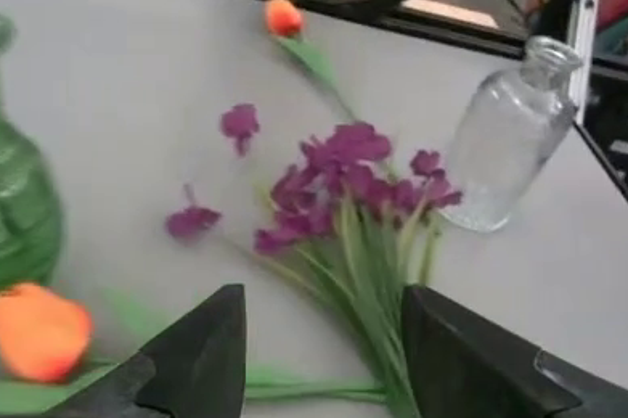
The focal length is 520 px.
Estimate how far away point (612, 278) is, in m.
0.369
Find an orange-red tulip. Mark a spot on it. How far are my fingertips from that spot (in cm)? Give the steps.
Where the fingertips would meet: at (324, 311), depth ≈ 11.0 cm
Orange-red tulip: at (37, 322), depth ≈ 21.5 cm
Ahead = object depth − fingertip depth = 21.5 − 11.0 = 10.5 cm
Right of the fingertips ≈ -10.9 cm
Down from the fingertips ≈ 2.3 cm
Distance = √(ahead² + right² + down²) = √(10.5² + (-10.9)² + 2.3²) = 15.3 cm
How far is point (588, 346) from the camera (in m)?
0.317
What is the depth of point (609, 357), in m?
0.313
